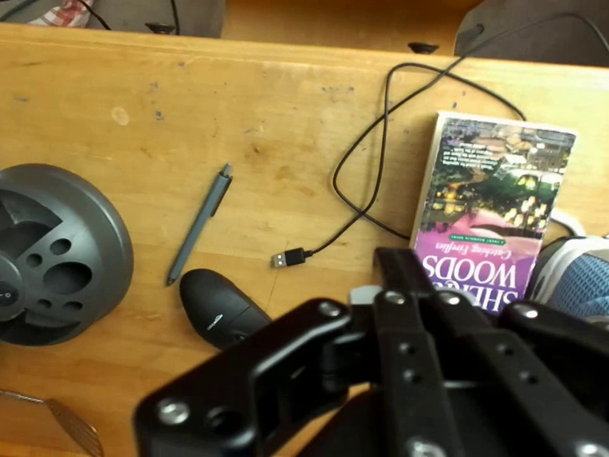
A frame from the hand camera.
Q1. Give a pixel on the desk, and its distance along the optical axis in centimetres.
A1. 88,108, 42.2 cm

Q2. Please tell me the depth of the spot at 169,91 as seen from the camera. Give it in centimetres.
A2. I'd say 40.8 cm.

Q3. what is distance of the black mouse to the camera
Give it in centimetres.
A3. 43.9 cm or so.

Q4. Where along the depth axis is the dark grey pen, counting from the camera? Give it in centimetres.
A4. The camera is 43.5 cm from the dark grey pen.

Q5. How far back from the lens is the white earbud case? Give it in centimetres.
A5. This image doesn't seem to have a white earbud case in it.

